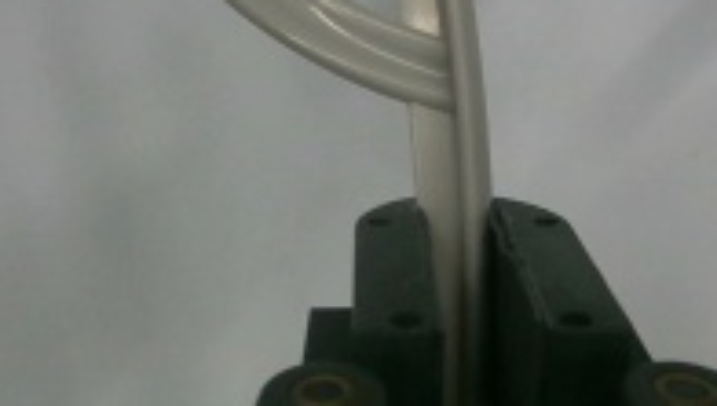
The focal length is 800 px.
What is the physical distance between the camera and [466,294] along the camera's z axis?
93mm

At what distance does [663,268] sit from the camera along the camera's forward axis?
6.65 inches

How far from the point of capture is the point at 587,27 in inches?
6.89

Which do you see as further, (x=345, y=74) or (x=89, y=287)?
(x=89, y=287)

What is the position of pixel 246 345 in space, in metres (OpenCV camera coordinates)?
(-0.022, 0.029, 0.162)

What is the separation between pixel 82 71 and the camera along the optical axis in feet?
0.550

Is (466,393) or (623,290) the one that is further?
(623,290)

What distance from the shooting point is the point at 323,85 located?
0.170 meters

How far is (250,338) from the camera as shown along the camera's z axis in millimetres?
163

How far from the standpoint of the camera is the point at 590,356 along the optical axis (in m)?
0.074

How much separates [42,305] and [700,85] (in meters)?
0.148

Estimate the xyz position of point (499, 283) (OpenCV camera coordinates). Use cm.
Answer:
(1.6, 0.9, 9.0)

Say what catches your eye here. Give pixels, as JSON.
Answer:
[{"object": "bar", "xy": [455, 323]}]

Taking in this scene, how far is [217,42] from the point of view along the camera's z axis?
0.170m

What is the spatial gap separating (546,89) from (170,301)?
0.301 feet

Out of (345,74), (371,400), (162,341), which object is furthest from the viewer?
(162,341)

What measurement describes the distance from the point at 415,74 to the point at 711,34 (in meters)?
0.116

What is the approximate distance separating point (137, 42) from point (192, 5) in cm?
1.4
